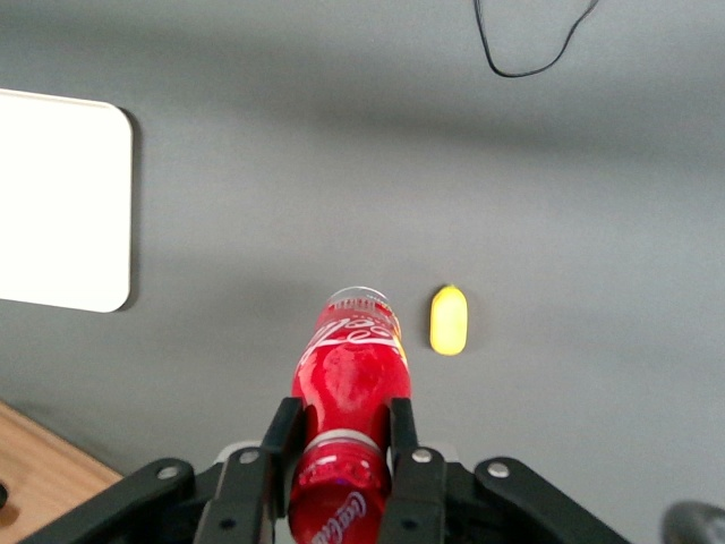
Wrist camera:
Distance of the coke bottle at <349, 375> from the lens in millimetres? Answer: about 151 millimetres
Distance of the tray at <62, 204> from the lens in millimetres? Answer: about 561 millimetres
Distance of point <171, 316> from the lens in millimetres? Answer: about 588 millimetres
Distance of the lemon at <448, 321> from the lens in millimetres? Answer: about 527 millimetres
